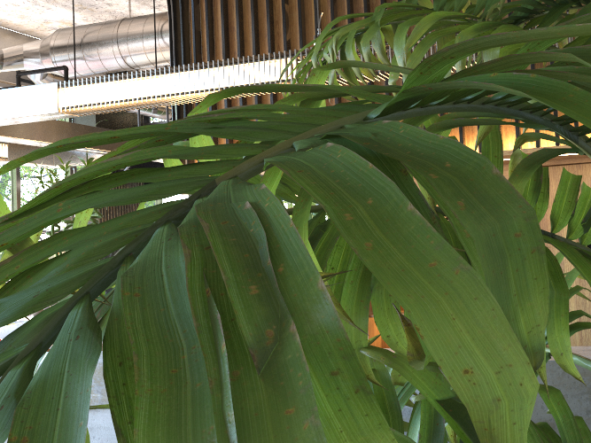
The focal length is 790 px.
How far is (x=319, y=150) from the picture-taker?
17.5 inches

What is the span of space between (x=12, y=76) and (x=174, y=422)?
1053cm

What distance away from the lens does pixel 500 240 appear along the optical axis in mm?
362

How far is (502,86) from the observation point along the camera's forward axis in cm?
48

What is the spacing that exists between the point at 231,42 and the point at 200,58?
0.75ft

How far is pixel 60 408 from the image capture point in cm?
34

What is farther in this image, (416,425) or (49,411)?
(416,425)

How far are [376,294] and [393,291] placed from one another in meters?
0.73

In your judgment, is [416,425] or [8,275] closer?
[8,275]

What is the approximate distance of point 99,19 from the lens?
31.9ft

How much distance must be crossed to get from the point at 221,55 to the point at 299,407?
15.4 ft

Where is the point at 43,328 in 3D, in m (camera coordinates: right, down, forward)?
(-0.12, 0.05, 0.40)

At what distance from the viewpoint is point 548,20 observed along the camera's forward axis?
1.71 metres

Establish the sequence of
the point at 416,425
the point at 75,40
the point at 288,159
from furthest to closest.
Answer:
the point at 75,40 → the point at 416,425 → the point at 288,159

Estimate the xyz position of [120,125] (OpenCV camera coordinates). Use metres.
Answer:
(-2.45, -1.36, 11.39)

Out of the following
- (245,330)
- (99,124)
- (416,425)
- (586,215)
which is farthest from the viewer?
(99,124)

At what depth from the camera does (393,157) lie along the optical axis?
1.32 ft

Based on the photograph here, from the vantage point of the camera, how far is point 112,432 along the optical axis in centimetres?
320

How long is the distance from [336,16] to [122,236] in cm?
420

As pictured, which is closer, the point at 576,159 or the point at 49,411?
the point at 49,411

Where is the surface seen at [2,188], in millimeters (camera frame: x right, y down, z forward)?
(-3516, -413, 9977)

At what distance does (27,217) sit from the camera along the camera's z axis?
1.76 ft

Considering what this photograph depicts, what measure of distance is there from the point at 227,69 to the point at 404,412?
1.71 meters
